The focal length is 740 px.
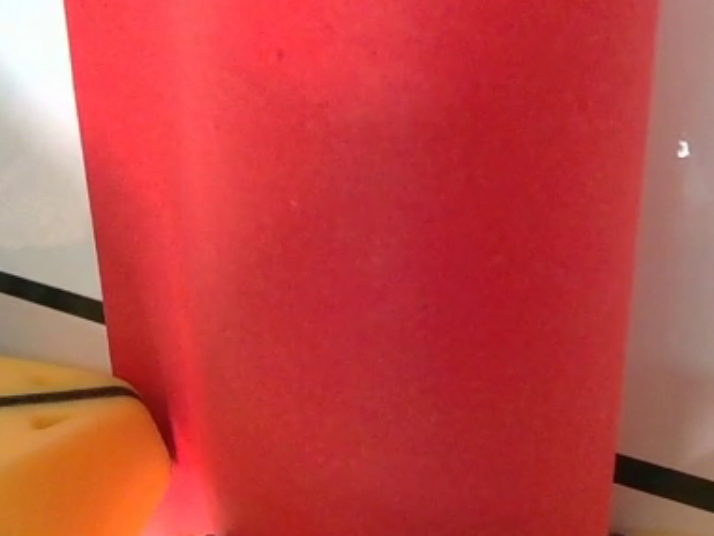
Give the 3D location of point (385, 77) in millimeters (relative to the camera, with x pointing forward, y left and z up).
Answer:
(61, -2, 15)

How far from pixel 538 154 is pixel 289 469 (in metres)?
0.041

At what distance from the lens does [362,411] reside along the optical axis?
70 mm

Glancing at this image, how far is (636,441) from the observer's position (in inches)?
3.29

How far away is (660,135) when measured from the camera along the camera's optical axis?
7.5 centimetres

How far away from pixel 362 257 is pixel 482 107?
1.7cm

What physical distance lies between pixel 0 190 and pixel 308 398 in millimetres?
77

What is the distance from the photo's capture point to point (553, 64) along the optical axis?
0.060 meters

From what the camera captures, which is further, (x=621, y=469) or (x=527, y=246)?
(x=621, y=469)

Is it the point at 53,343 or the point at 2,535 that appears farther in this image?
the point at 53,343

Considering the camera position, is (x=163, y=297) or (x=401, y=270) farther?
(x=163, y=297)

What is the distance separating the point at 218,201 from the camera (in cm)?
7.4

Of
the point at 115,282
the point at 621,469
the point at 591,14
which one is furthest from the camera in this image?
the point at 115,282

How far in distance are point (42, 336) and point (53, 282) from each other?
0.037 feet

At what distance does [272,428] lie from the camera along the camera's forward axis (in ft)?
0.252

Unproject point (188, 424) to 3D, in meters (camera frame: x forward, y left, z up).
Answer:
(0.108, 0.024, -0.023)

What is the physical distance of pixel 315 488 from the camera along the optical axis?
0.247 ft

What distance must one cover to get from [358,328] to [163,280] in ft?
0.143

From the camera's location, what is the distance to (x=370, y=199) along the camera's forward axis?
0.064 m

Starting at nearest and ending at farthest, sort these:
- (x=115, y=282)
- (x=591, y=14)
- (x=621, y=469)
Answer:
(x=591, y=14) → (x=621, y=469) → (x=115, y=282)

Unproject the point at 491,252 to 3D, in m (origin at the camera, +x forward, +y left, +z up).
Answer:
(0.064, -0.012, 0.001)

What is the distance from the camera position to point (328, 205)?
0.066m
